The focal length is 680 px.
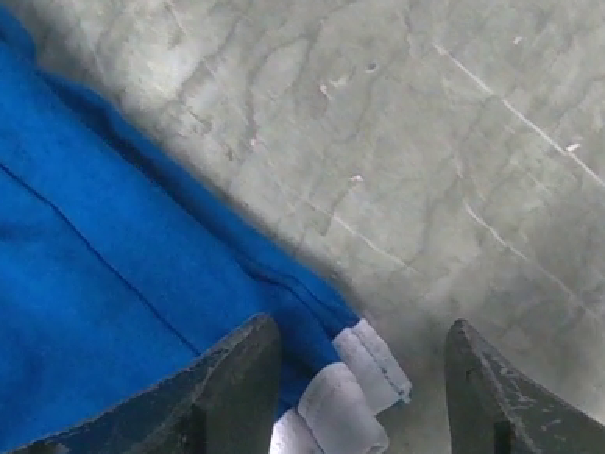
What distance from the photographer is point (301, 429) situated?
0.15 m

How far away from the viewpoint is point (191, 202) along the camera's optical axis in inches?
6.28

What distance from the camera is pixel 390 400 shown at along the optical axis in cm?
15.0

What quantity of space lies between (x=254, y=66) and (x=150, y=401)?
0.08 meters

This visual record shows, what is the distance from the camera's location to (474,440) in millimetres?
79

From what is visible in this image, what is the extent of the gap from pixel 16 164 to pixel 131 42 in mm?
38

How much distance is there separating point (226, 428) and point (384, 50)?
8.9 cm

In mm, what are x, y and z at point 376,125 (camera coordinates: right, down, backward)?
(17, -22, -149)

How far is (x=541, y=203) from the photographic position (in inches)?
5.58

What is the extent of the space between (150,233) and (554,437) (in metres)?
0.11

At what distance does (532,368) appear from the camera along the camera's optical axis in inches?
5.77

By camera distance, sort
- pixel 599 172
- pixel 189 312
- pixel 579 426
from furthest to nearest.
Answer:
pixel 189 312, pixel 599 172, pixel 579 426

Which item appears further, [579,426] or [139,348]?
[139,348]

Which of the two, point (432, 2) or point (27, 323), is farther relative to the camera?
point (27, 323)

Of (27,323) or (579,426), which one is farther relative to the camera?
(27,323)

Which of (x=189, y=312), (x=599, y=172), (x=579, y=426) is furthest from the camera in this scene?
(x=189, y=312)

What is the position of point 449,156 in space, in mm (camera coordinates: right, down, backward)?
(33, -15, -146)

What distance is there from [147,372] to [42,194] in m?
0.05

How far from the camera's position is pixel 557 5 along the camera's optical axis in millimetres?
136

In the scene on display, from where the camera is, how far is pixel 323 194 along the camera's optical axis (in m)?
0.15

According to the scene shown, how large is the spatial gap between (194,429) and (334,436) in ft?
0.22

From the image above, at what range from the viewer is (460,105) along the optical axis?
144 millimetres

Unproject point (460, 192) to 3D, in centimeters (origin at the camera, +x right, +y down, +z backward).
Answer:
(3.5, -0.8, -14.6)
